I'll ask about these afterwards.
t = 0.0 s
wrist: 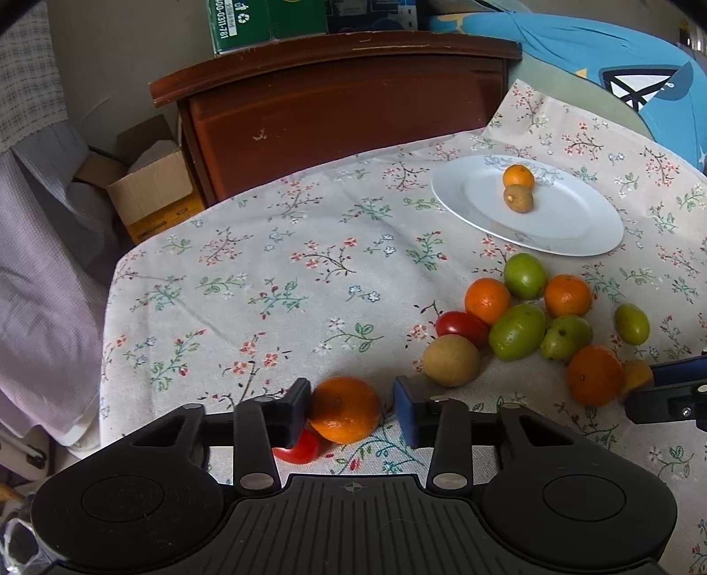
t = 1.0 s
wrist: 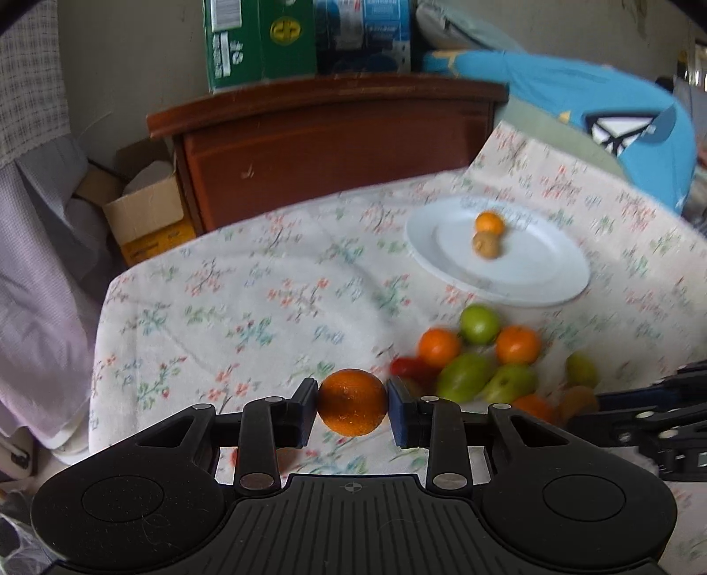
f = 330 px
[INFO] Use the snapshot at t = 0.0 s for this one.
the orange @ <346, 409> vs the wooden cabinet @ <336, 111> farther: the wooden cabinet
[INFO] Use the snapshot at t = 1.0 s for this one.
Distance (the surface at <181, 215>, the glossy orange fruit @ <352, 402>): 43.5 centimetres
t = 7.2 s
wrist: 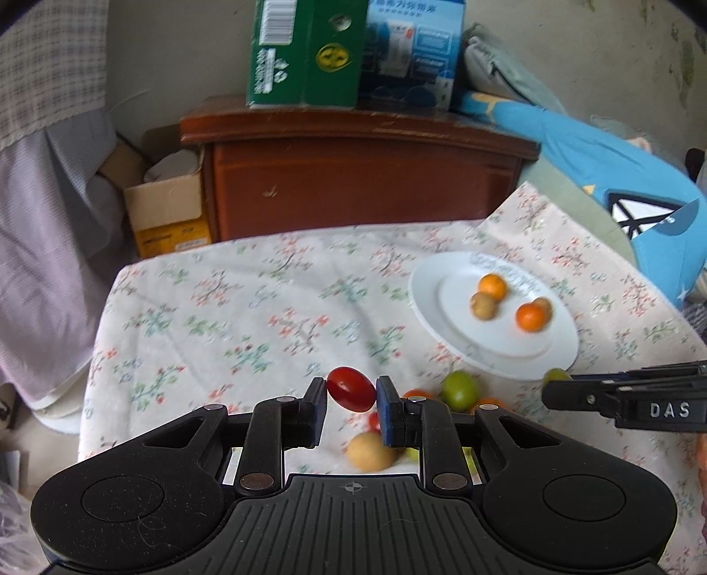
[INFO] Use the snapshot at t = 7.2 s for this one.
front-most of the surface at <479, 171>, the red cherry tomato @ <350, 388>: the red cherry tomato @ <350, 388>
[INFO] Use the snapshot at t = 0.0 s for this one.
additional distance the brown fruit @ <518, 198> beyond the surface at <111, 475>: 21.5 centimetres
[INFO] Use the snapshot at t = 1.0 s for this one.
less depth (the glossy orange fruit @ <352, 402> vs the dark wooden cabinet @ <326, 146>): the glossy orange fruit
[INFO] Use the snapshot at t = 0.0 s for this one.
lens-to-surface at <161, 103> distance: 23.1 centimetres
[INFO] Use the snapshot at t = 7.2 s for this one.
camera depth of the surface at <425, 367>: 28.1 centimetres
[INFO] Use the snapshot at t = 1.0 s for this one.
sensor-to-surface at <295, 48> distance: 26.2 centimetres
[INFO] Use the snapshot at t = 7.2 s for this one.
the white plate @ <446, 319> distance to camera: 32.1 centimetres
